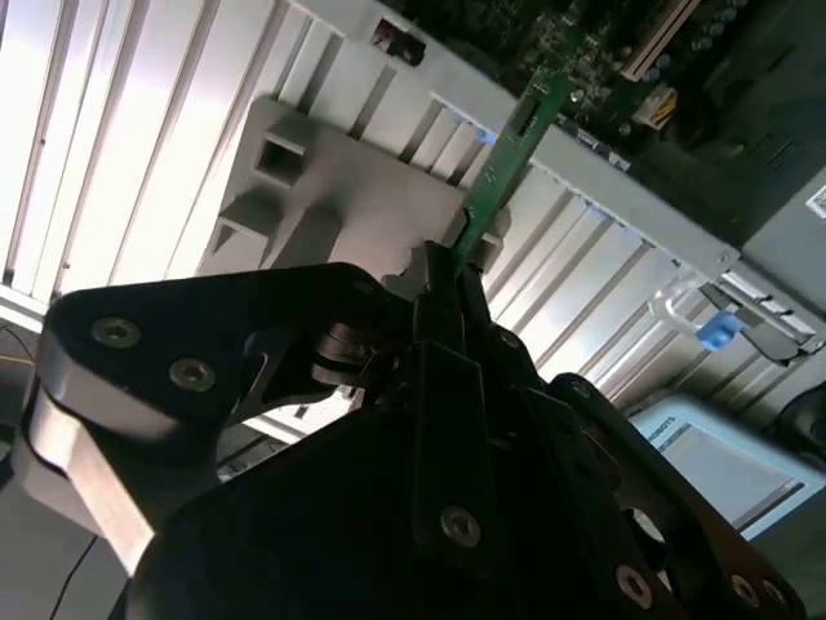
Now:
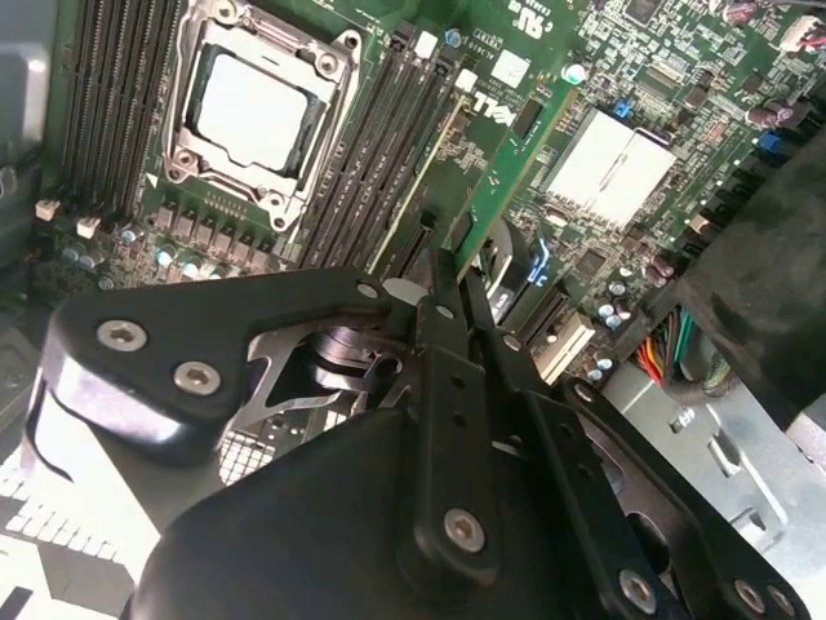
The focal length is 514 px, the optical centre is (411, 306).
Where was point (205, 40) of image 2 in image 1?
out of view
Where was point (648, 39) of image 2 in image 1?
out of view
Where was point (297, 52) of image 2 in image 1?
out of view
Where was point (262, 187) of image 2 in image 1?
out of view
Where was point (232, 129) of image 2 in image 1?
out of view
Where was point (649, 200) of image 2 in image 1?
out of view
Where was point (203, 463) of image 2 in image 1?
on the gripper
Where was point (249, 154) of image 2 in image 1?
out of view
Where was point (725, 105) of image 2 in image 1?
out of view
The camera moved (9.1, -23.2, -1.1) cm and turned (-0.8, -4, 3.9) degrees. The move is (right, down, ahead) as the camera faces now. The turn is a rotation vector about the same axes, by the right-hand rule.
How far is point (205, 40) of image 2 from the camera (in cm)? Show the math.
Match in image 1: out of view, so can't triangulate
Depth by eye ≈ 21.8 cm
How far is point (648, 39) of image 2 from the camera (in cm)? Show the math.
Match in image 1: out of view, so can't triangulate
Depth by eye ≈ 21.5 cm
